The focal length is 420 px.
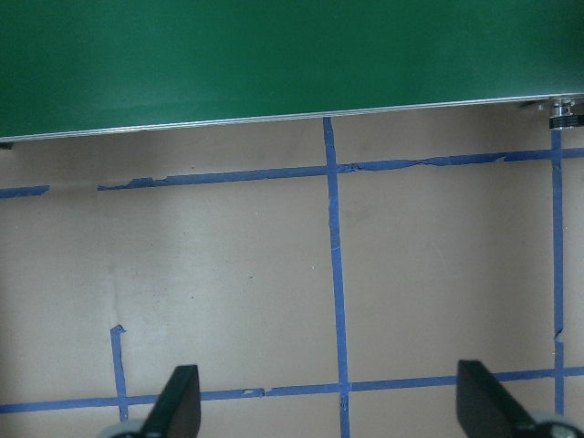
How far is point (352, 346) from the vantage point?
0.469 metres

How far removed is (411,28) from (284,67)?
11.8cm

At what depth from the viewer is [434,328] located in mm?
467

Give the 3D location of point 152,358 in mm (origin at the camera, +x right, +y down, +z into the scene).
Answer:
(-160, 156, 472)

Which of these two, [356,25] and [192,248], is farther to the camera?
[192,248]

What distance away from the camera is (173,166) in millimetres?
453

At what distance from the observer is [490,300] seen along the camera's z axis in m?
0.464

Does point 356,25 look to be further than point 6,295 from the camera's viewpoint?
No

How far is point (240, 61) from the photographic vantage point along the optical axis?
0.375 m

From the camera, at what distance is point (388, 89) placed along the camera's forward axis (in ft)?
1.233

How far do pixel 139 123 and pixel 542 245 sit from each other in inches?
17.03

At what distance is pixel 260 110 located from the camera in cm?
37.7

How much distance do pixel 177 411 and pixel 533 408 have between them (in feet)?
1.618

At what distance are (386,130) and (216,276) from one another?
0.242 m

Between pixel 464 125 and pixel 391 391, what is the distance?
0.993 feet

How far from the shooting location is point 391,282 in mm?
463

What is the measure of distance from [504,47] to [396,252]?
0.221 metres

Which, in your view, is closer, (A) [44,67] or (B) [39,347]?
(A) [44,67]

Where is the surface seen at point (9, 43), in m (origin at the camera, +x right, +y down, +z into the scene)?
(-0.256, -0.157, 0.375)

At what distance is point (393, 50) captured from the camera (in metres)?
0.374

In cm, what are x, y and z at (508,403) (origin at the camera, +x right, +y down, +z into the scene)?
(5.8, 5.1, 11.5)
